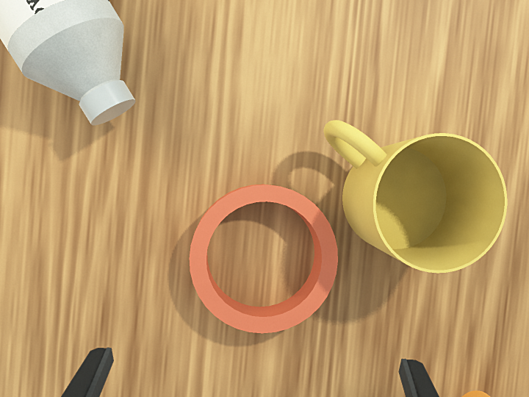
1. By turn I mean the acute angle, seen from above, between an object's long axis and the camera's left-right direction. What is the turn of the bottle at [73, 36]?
approximately 59°
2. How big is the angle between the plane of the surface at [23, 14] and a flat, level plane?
approximately 17°
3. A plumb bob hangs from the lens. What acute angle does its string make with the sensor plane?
approximately 84°
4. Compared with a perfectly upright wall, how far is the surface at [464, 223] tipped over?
approximately 2°
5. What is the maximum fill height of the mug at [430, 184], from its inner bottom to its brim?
approximately 0.065 meters
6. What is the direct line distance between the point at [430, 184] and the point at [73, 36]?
approximately 0.247 meters
